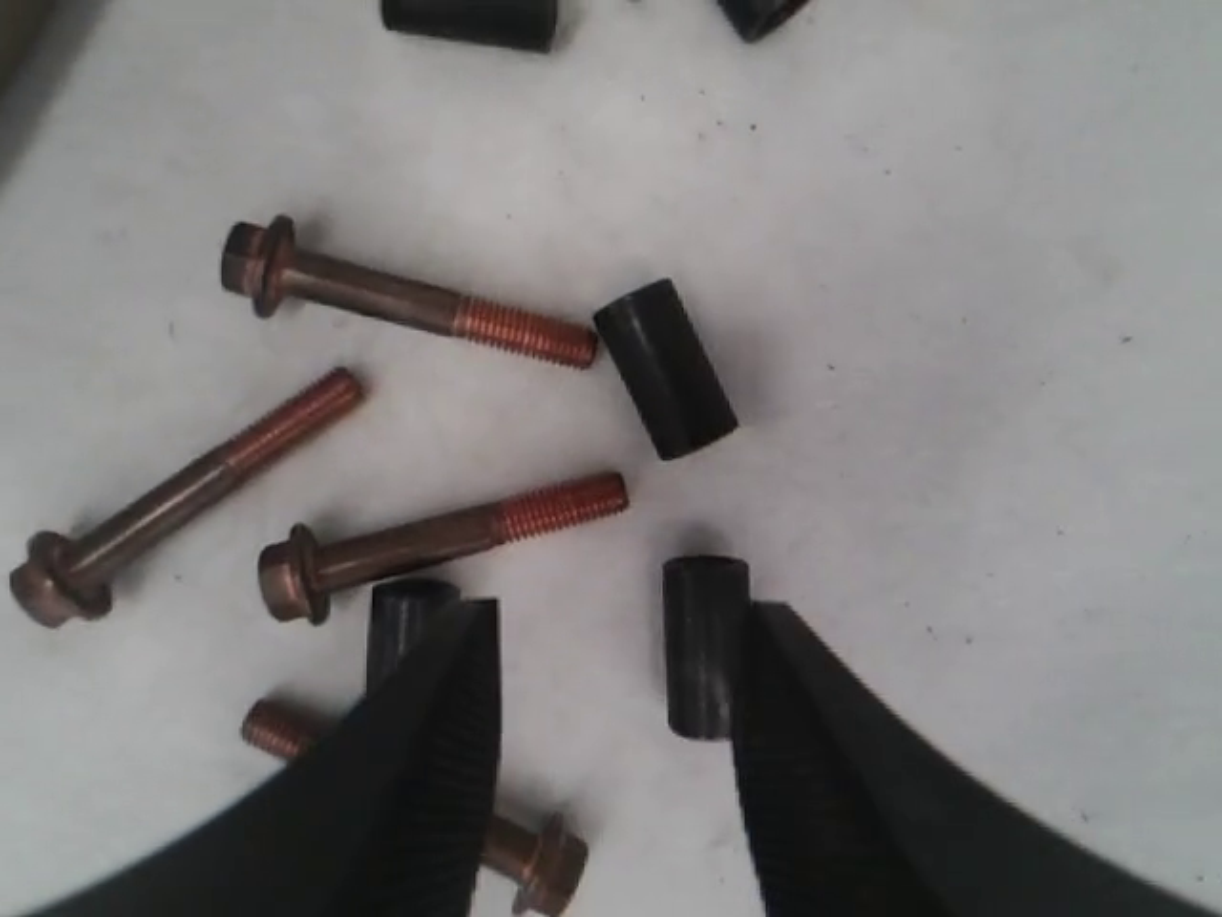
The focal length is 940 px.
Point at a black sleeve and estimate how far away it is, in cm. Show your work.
Position in the image: (703, 640)
Endpoints: (707, 556), (707, 740)
Size in the image = 740 − 556 = 184 px
Actual size ≈ 3.4 cm
Depth = focal length × actual size / size in the image = 940 × 3.4 / 184 = 17.4 cm
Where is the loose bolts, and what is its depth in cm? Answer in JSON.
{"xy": [411, 308], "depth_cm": 18.2}
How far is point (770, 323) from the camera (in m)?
0.20
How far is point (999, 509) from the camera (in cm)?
20.0
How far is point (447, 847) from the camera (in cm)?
8.8
